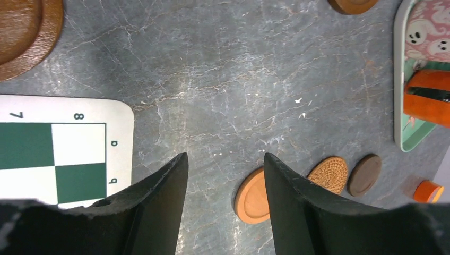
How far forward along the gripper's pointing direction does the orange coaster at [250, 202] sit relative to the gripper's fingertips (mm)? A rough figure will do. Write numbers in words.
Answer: thirty-eight millimetres
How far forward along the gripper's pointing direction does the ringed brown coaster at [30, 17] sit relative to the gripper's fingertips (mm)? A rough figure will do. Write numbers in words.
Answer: sixty-three millimetres
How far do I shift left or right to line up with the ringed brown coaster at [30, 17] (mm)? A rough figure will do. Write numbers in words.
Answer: left one hundred twenty-one millimetres
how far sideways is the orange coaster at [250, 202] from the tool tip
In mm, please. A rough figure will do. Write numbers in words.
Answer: right thirty-one millimetres
